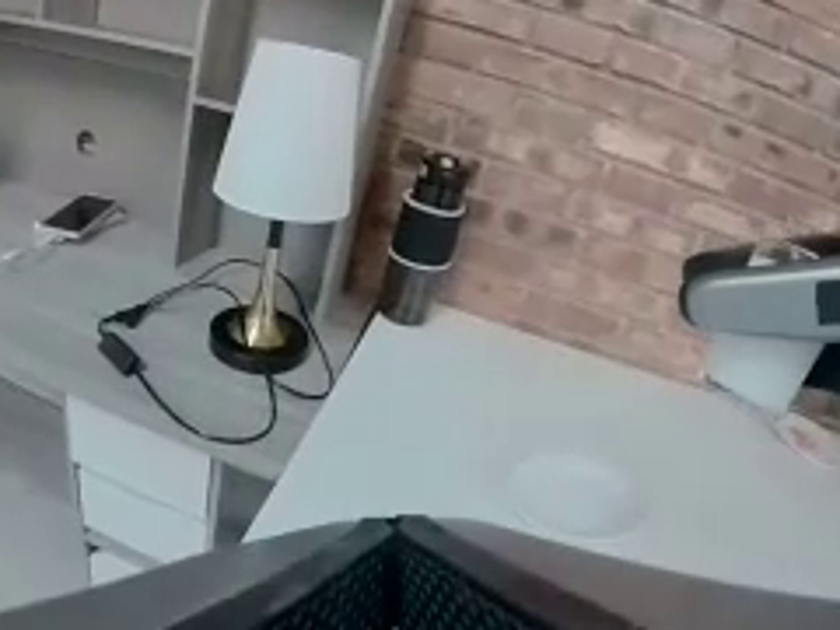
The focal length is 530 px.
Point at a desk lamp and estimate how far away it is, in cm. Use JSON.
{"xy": [292, 148], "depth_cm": 53.2}
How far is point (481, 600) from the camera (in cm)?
7.2
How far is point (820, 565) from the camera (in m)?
0.51
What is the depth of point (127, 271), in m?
0.77
